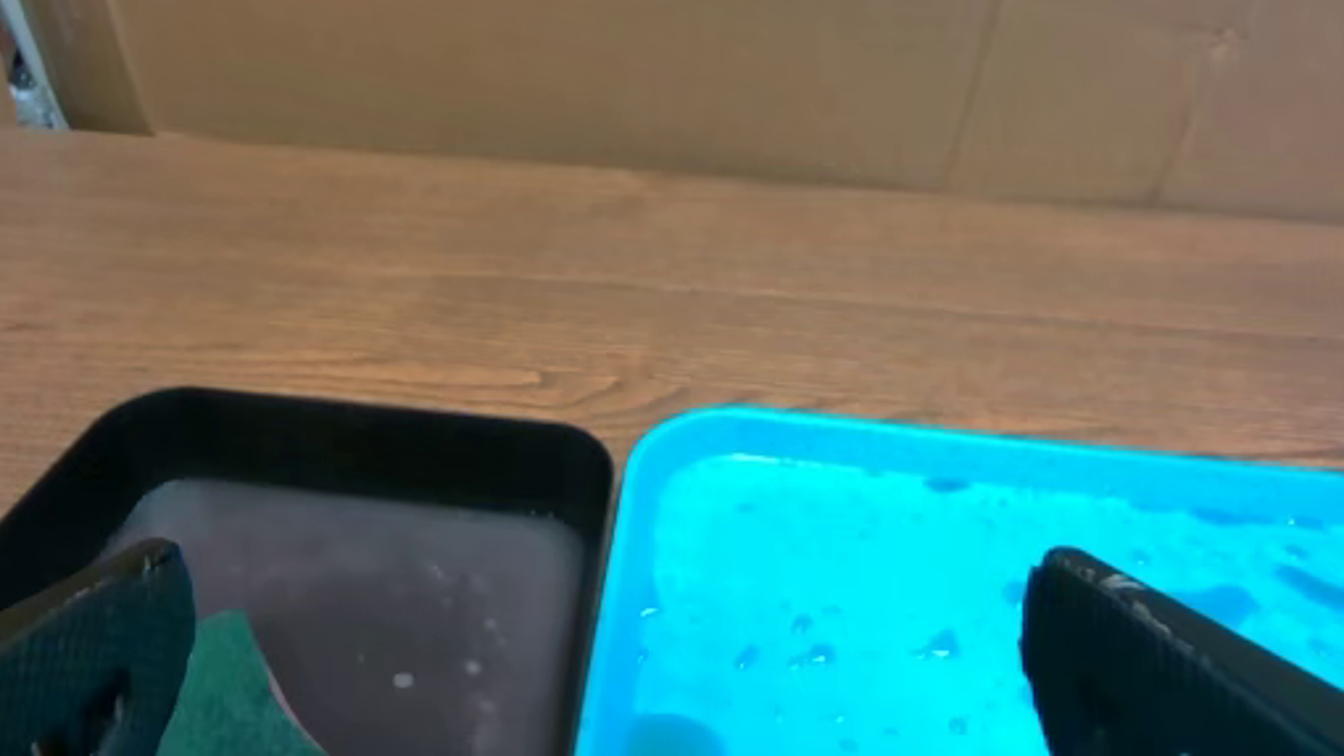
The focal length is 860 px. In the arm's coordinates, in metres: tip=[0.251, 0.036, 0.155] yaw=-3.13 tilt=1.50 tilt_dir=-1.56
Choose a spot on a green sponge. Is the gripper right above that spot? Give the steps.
Green sponge: pixel (233, 720)
Spot straight below the gripper: below the picture
Offset right in the picture ≈ -0.090 m
Offset up in the picture ≈ 0.068 m
Picture right, in the arm's axes = (cos(yaw), sin(yaw)) = (cos(-3.13), sin(-3.13)) = (-1.000, -0.012)
Picture up, in the arm's axes = (-sin(yaw), cos(yaw)) = (0.012, -1.000)
Move = offset right × picture right + offset up × picture up = -0.090 × (-1.000, -0.012) + 0.068 × (0.012, -1.000) = (0.091, -0.067) m
Target = tip + move = (0.251, 0.036) + (0.091, -0.067) = (0.342, -0.031) m
Length of the move = √(0.091² + (-0.067)²) = 0.113 m
Lined up (within 0.02 m)? 0.113 ≥ 0.02, so no
